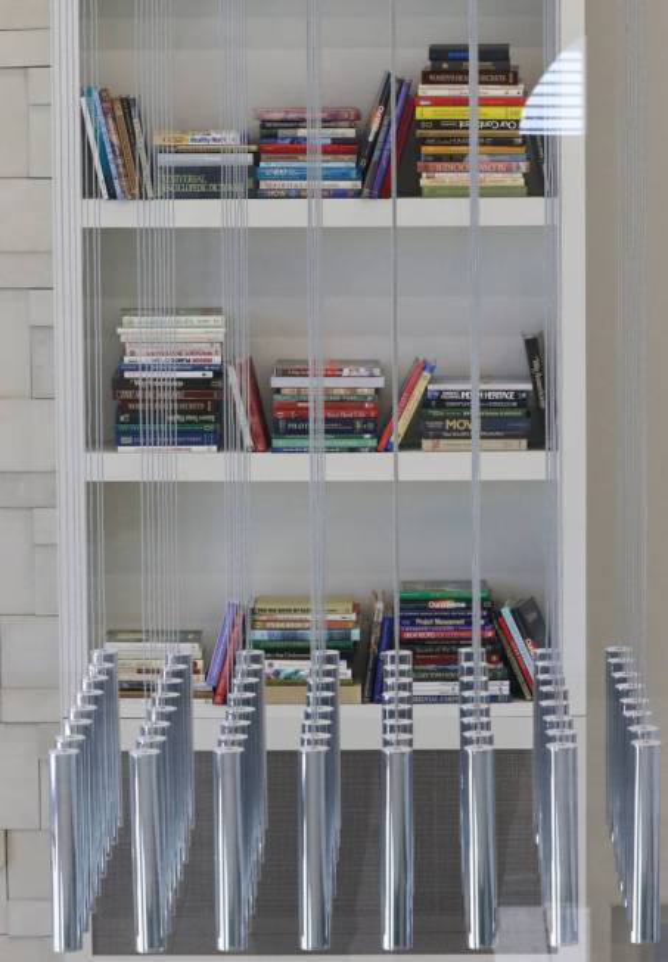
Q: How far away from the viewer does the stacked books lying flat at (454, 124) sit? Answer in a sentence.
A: The stacked books lying flat at (454, 124) lies at roughly 4.99 metres from the camera.
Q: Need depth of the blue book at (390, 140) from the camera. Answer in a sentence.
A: The depth of the blue book at (390, 140) is 4.96 metres.
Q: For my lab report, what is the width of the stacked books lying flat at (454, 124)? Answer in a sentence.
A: The width of the stacked books lying flat at (454, 124) is 0.24 metres.
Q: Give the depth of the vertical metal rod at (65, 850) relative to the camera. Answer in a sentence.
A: The camera depth at the vertical metal rod at (65, 850) is 3.50 metres.
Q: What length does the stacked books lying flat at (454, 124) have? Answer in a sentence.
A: Taking its longest dimension, the stacked books lying flat at (454, 124) measures about 0.35 metres.
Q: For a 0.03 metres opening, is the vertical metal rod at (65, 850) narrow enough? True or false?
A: false
